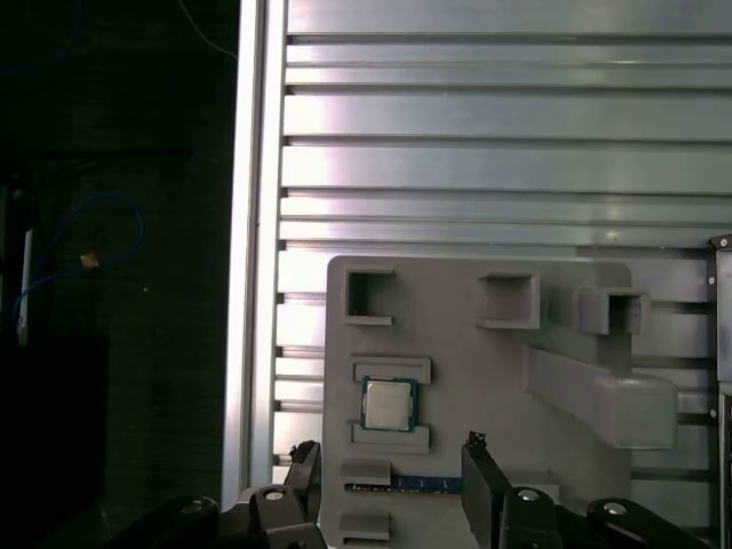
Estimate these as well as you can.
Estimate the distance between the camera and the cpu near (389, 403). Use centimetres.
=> In camera coordinates, the cpu near (389, 403) has a depth of 31.4 cm.
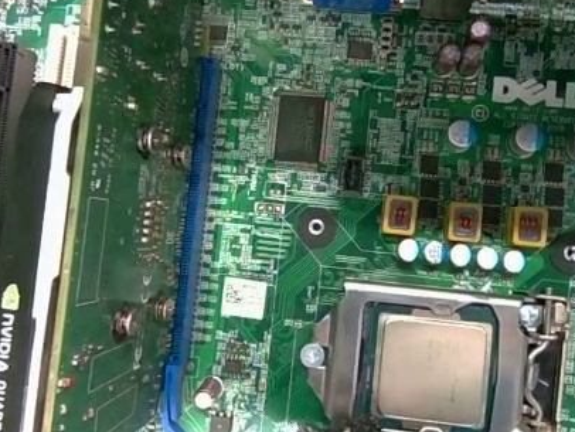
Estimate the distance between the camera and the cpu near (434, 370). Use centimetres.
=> In camera coordinates, the cpu near (434, 370) has a depth of 15.8 cm.
